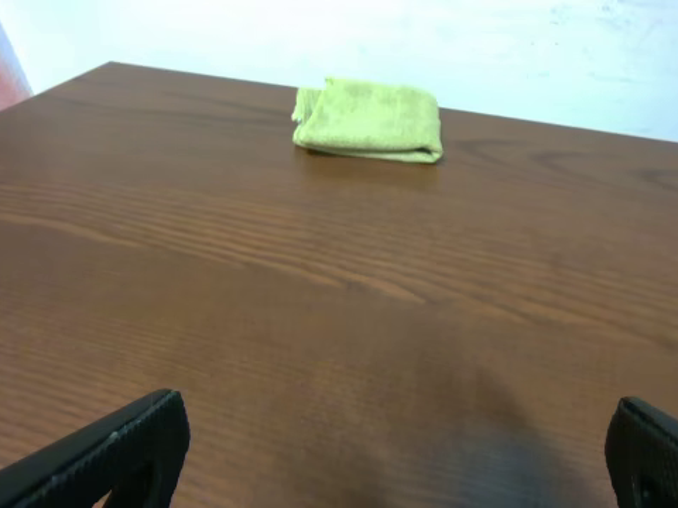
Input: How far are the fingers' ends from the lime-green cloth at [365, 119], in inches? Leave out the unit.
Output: 16
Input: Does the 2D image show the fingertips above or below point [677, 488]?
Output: above
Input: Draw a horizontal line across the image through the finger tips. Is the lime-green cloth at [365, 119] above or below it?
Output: above
